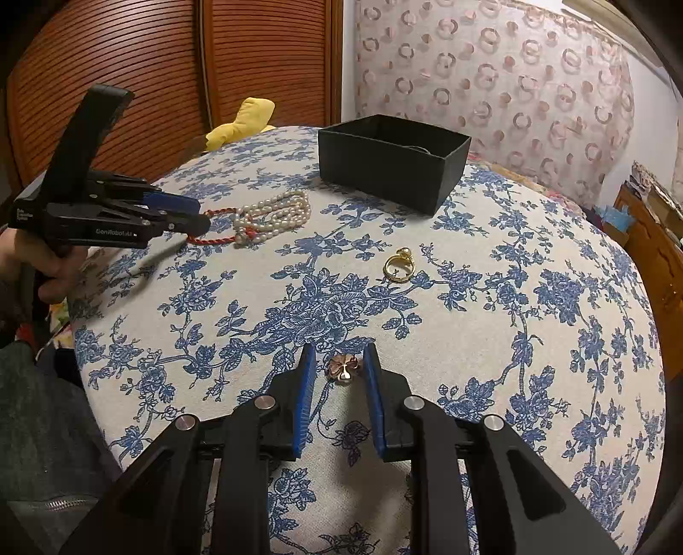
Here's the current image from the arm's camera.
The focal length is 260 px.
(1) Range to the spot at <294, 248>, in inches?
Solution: 7.5 in.
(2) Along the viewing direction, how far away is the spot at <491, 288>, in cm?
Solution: 16.1 cm.
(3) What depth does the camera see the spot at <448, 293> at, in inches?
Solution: 6.3 in.
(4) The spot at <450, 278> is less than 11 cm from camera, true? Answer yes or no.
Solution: No.
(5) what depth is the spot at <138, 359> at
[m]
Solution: 0.124 m.
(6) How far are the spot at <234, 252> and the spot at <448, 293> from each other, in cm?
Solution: 15.5 cm.
